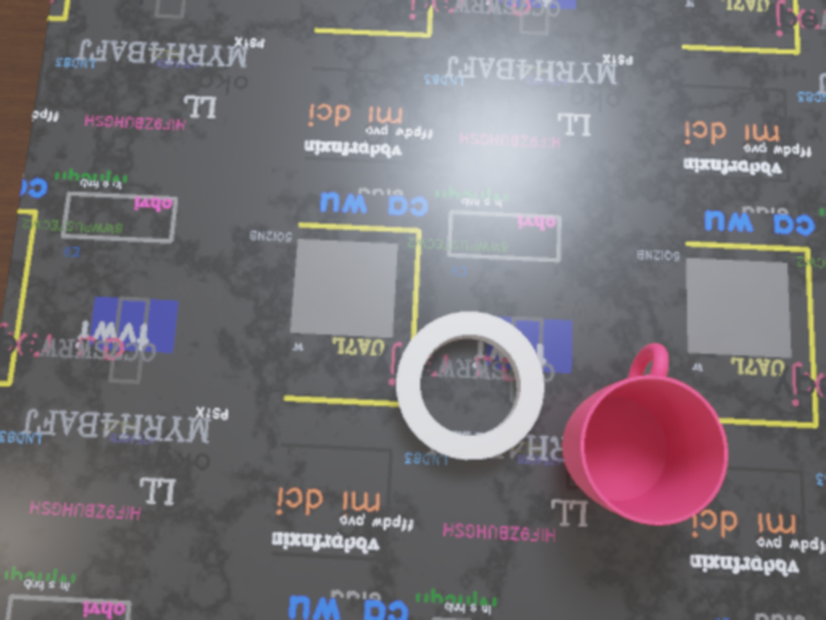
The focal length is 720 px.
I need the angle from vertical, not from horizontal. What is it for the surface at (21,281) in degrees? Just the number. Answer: 90
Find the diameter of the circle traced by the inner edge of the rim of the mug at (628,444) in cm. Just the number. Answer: 9.0
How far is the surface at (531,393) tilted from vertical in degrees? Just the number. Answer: 90
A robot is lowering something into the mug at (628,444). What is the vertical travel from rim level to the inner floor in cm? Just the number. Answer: 8.9
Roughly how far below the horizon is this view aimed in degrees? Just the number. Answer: 80
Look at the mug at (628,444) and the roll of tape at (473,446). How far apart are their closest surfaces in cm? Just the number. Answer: 2.3
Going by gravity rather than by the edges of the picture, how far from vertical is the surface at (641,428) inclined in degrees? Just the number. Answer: 90
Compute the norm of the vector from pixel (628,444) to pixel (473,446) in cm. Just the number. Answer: 12.2
